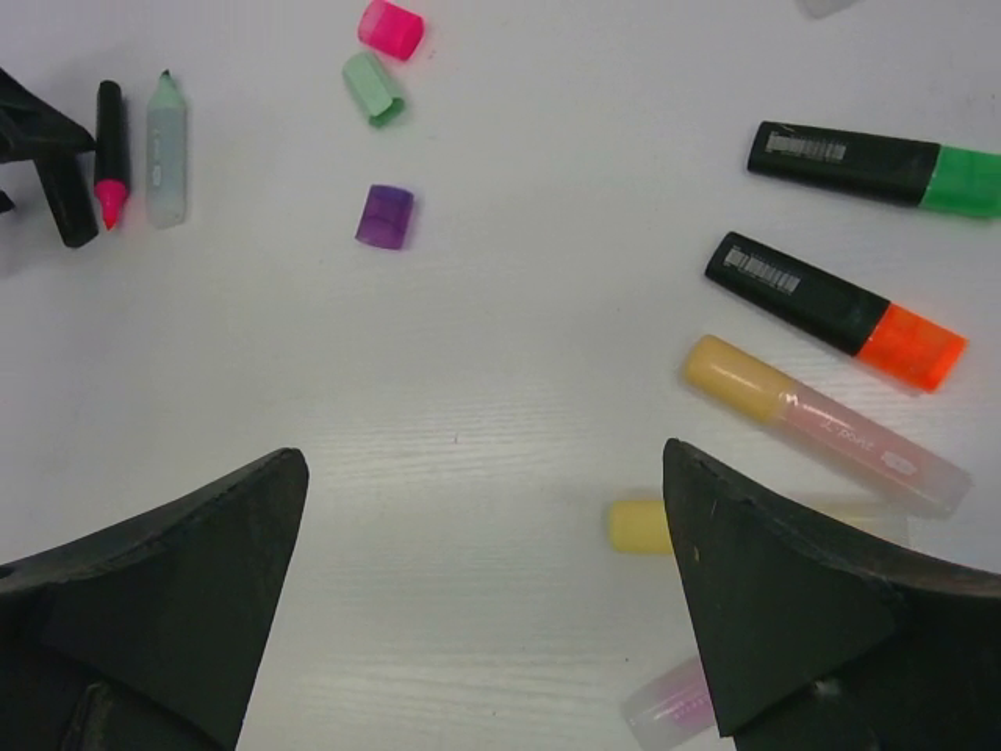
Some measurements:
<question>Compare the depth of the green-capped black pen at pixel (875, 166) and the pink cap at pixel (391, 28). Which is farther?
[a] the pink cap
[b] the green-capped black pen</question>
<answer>[a] the pink cap</answer>
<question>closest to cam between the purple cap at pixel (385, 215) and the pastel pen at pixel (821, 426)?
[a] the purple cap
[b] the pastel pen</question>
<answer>[b] the pastel pen</answer>
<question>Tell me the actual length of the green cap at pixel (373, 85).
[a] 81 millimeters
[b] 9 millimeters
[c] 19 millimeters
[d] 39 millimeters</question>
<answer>[d] 39 millimeters</answer>
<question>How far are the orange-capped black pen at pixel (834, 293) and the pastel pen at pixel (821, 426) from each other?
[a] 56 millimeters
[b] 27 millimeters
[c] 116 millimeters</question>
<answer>[a] 56 millimeters</answer>
